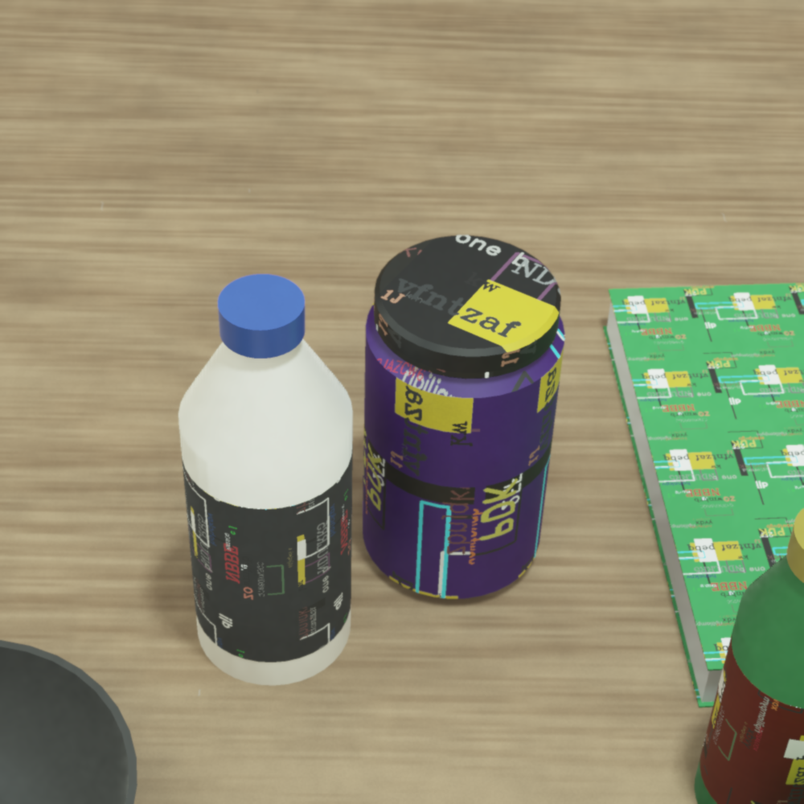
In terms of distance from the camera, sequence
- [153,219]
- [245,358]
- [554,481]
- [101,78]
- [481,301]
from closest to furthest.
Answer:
[245,358] < [481,301] < [554,481] < [153,219] < [101,78]

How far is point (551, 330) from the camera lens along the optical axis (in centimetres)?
63.4

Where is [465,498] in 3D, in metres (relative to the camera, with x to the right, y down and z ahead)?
(0.025, 0.038, 0.666)

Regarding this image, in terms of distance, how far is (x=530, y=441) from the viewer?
2.162ft

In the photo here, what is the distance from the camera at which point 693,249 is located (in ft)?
2.931

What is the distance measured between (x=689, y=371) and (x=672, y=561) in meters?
0.106

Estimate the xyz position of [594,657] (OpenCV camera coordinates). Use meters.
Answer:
(0.079, 0.105, 0.696)

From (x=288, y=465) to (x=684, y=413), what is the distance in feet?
0.783

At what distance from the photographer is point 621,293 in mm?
826

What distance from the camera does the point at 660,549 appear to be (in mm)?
738

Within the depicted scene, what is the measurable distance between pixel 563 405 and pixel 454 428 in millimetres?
174

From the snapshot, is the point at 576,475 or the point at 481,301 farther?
the point at 576,475

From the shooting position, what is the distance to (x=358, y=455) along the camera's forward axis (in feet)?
2.547

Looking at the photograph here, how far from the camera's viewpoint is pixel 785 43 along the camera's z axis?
1.045 meters

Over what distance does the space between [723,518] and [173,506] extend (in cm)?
24.0

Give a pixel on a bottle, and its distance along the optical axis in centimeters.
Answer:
[268,491], 60.3 centimeters

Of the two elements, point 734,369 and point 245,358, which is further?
point 734,369

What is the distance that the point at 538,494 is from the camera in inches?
27.22
